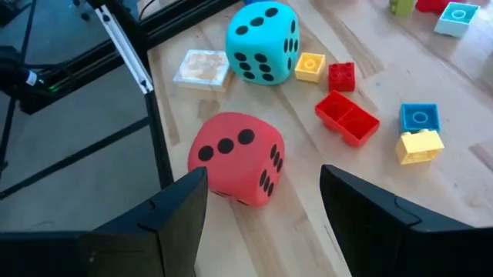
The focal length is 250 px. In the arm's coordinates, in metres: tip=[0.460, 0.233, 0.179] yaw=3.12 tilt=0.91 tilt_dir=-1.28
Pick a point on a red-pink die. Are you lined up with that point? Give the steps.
Red-pink die: at (236, 157)
Where the gripper would land if lowered vertically: (319, 233)
Offset right in the image ≈ -0.059 m
Offset up in the image ≈ 0.061 m
Image right, in the arm's axes = (cos(yaw), sin(yaw)) = (cos(3.12), sin(3.12)) = (-1.000, 0.022)
Image up, in the arm's axes = (-sin(yaw), cos(yaw)) = (-0.022, -1.000)
Move = offset right × image right + offset up × image up = -0.059 × (-1.000, 0.022) + 0.061 × (-0.022, -1.000) = (0.058, -0.062) m
Goal = tip + move = (0.460, 0.233) + (0.058, -0.062) = (0.518, 0.171) m
Length of the move = √(0.058² + (-0.062)²) = 0.085 m
Lined up (within 0.02 m)? 0.085 ≥ 0.02, so no
